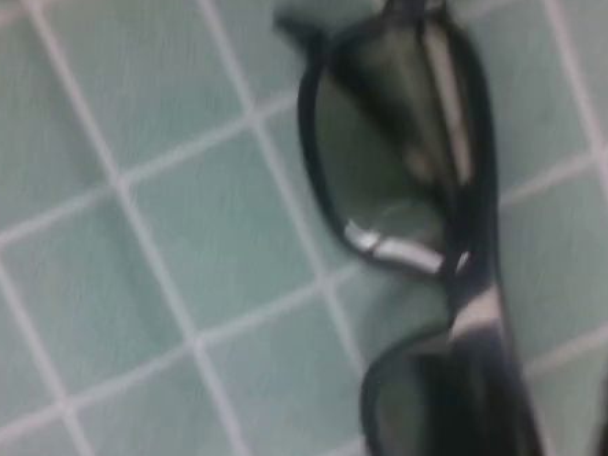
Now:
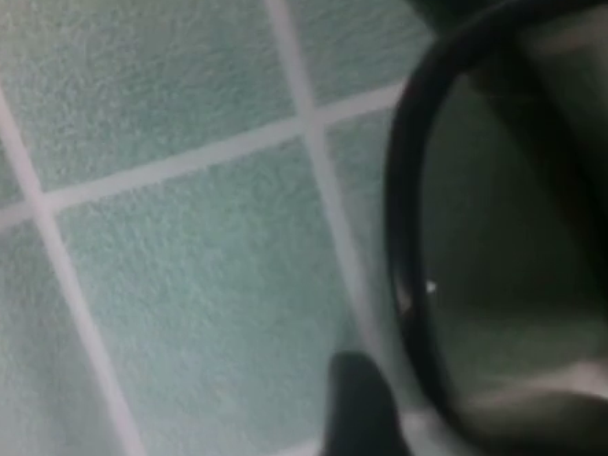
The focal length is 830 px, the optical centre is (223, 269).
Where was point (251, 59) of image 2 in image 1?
[219, 89]
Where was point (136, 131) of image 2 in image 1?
[165, 134]
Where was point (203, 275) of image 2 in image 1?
[210, 207]
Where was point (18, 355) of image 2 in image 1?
[114, 268]
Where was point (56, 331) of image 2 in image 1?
[134, 251]
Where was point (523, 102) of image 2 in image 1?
[358, 92]
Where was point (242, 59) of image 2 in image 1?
[214, 90]
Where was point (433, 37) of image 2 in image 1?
[308, 66]
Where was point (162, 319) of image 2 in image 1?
[190, 236]
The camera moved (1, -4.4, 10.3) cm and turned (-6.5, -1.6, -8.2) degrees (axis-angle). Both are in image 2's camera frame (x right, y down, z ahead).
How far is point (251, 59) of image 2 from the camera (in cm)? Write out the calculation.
Same point in image 1: (219, 89)
Lens distortion: small
Corrected for the turn = (219, 89) rotated by (6.5, 1.6, 8.2) degrees = (276, -9)
Shift in y = -9 - 59 = -68 px
Pixels from centre = -9 - 269 = -278 px
Depth = (focal length × move down - pixels from centre × move ahead) / shift = (830 × (-4.4) - (-278) × 10.3) / (-68) = (-3652 - (-2863.4)) / (-68) = -788.6 / (-68) = 11.6 cm
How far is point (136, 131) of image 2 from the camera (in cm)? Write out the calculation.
Same point in image 1: (165, 134)
Lens distortion: small
Corrected for the turn = (165, 134) rotated by (6.5, 1.6, 8.2) degrees = (214, 30)
Shift in y = 30 - 131 = -101 px
Pixels from centre = 30 - 269 = -239 px
Depth = (focal length × move down - pixels from centre × move ahead) / shift = (830 × (-4.4) - (-239) × 10.3) / (-101) = (-3652 - (-2461.7)) / (-101) = -1190.3 / (-101) = 11.8 cm
